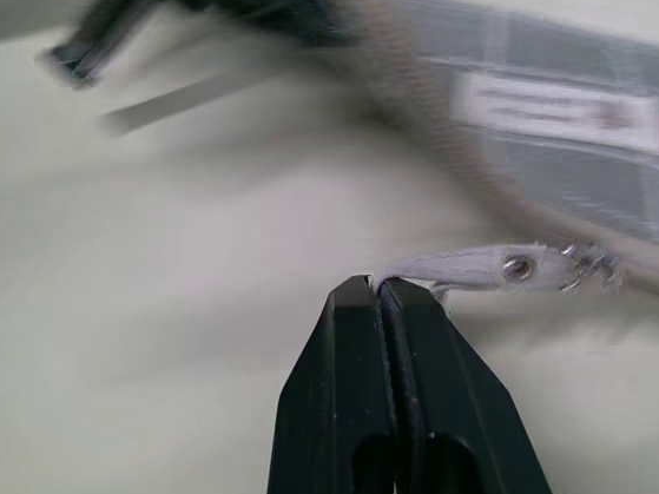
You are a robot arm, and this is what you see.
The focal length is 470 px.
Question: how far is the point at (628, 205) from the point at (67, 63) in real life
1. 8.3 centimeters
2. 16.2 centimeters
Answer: 2.

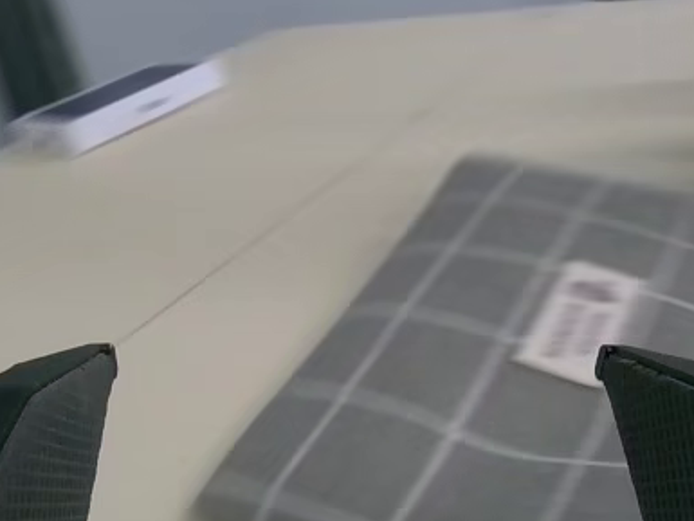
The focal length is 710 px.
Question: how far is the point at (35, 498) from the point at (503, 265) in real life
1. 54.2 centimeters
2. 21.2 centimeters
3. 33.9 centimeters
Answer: 2.

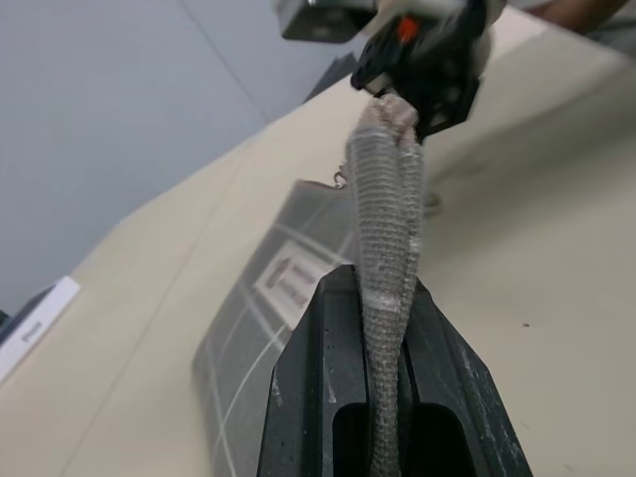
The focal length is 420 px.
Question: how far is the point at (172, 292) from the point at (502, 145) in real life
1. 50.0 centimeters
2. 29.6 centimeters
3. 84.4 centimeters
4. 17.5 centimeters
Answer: 2.

